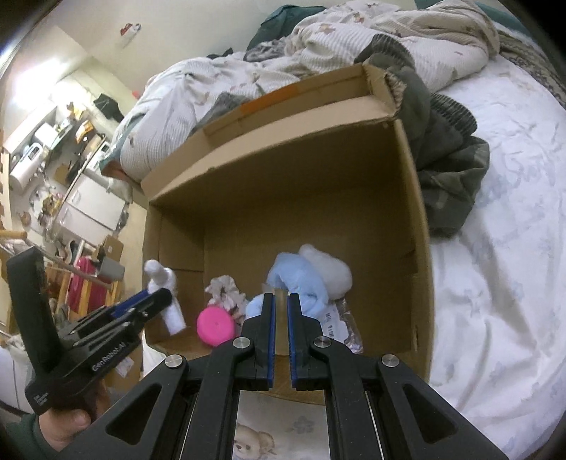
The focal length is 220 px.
Depth-wise, the spot at pixel [157, 84] exceeds the spot at pixel [419, 291] by 55cm.
The spot at pixel [290, 251] has a depth from the camera of 25cm.
The distance between the camera and the spot at pixel [395, 198] comes out to 20cm.
From where the picture was taken, the spot at pixel [302, 237] is about 24cm away.
The distance between the lens and the spot at pixel [154, 96] is 58cm.
Along the camera's viewing axis, the spot at pixel [415, 232] is 12cm out.
